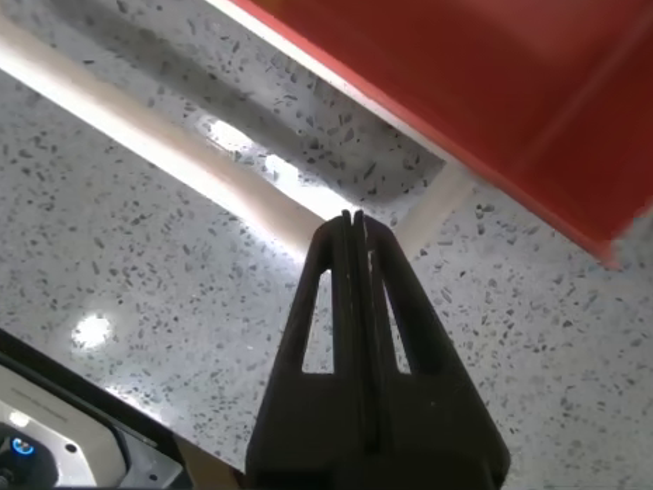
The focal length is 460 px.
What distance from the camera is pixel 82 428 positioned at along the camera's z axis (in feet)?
0.99

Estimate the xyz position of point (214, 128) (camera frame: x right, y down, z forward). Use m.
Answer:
(-0.040, -0.041, 0.162)

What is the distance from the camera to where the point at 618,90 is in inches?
5.25

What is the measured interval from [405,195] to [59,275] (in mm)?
153

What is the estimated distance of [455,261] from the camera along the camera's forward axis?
17.3cm

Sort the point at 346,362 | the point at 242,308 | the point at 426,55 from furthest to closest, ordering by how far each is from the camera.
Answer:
the point at 242,308, the point at 426,55, the point at 346,362

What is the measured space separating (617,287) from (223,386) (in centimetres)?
17.1

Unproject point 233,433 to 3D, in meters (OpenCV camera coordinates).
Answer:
(-0.047, 0.095, 0.228)

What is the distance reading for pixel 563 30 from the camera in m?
0.14

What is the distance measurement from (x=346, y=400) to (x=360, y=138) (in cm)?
10.4

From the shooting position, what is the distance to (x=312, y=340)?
0.20 m

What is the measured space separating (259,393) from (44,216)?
122 millimetres

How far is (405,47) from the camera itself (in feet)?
0.47

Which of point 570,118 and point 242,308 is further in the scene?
point 242,308

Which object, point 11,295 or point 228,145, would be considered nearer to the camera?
point 228,145

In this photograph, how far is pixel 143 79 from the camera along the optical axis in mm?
157

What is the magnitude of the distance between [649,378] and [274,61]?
190 mm

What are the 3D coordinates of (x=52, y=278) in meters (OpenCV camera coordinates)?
(-0.122, 0.015, 0.199)

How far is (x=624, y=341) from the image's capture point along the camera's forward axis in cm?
17.9

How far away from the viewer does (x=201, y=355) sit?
0.21m

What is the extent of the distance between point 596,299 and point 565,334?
0.02 meters

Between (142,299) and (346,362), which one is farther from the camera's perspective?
(142,299)

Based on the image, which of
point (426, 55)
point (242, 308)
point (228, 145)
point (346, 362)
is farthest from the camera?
point (242, 308)
